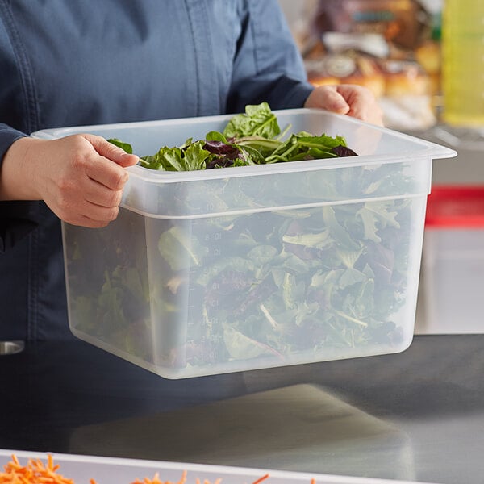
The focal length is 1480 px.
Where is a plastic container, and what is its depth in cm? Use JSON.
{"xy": [253, 254], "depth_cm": 146.1}
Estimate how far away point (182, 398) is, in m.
1.591
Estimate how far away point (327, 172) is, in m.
1.466
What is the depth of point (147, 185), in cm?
144.1
